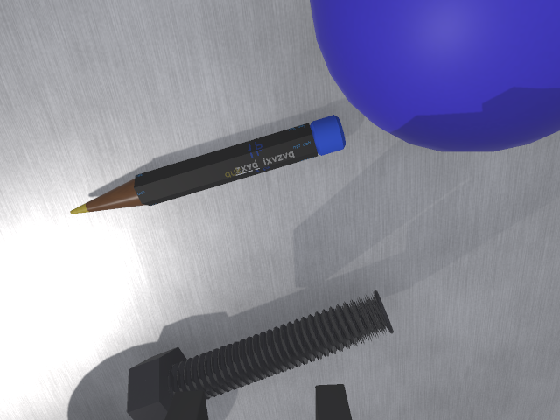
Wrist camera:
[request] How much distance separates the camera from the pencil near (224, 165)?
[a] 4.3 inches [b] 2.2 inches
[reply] [a]
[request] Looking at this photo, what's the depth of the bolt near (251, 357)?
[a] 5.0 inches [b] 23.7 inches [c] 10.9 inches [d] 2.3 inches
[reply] [a]
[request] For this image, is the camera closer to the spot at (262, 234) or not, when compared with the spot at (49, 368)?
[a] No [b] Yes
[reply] [b]
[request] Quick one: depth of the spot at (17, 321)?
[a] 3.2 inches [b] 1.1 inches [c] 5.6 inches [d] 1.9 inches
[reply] [c]
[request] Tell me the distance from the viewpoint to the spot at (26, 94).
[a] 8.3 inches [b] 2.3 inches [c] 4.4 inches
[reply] [c]
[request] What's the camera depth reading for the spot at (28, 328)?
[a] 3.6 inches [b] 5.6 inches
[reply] [b]
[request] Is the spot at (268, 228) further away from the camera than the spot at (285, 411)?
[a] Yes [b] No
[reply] [b]
